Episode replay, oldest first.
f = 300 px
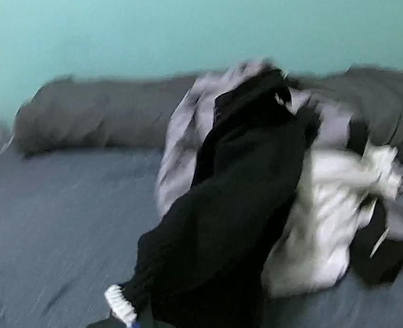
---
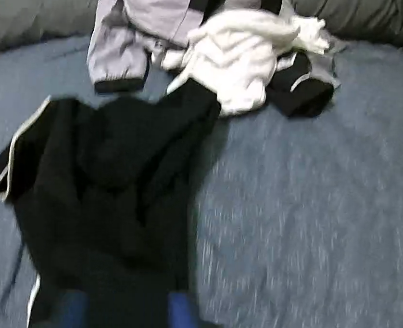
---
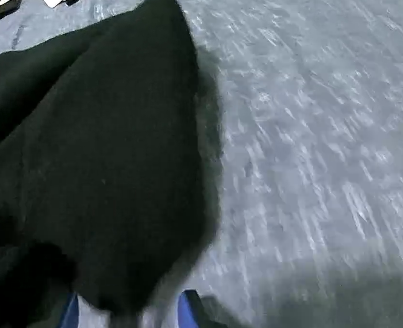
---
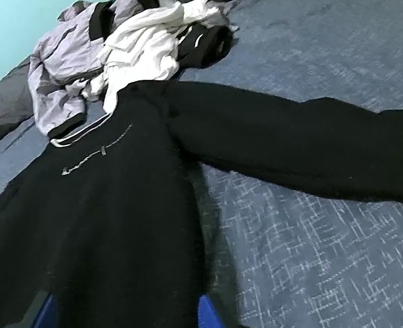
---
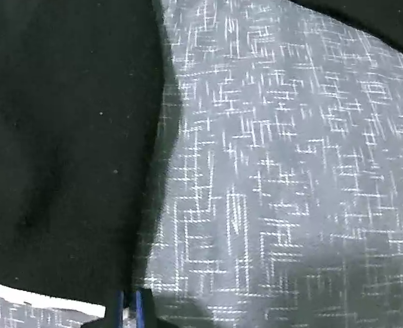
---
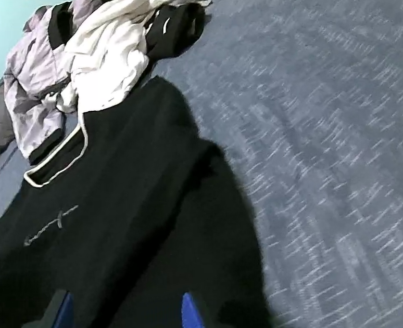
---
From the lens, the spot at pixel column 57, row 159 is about 428 mm away.
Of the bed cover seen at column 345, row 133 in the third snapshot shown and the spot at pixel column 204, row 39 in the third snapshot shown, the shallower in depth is the bed cover seen at column 345, row 133 in the third snapshot shown.
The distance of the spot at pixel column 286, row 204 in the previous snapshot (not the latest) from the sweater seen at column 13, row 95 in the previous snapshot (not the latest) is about 192 mm.
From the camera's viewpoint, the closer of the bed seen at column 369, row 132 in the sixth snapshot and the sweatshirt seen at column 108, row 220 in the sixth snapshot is the bed.
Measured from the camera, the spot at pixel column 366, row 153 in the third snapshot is 149 mm away.
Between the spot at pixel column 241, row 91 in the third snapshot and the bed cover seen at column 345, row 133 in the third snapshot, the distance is 68 mm.
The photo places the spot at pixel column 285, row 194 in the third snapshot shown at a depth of 142 mm.
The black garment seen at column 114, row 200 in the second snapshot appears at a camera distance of 280 mm.
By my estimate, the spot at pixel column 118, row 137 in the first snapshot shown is 843 mm from the camera.
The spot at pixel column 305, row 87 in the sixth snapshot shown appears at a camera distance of 225 mm.
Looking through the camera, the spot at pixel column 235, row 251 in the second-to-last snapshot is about 132 mm away.
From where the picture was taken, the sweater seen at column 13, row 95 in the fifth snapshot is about 179 mm away.
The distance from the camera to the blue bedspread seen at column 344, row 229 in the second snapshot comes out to 312 mm.
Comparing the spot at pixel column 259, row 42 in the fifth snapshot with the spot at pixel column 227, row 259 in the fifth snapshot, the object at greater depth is the spot at pixel column 259, row 42 in the fifth snapshot.
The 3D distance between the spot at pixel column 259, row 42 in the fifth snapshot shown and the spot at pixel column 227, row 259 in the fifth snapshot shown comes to 145 mm.
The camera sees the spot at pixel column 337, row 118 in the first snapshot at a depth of 491 mm.
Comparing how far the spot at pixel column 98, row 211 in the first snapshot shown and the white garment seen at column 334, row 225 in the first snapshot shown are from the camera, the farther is the spot at pixel column 98, row 211 in the first snapshot shown.
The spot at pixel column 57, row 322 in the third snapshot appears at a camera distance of 76 mm.
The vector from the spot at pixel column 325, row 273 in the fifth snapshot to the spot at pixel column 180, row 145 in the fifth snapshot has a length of 98 mm.
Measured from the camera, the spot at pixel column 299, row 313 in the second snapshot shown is 244 mm away.
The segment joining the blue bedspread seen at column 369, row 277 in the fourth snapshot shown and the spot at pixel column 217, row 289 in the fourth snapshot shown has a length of 98 mm.
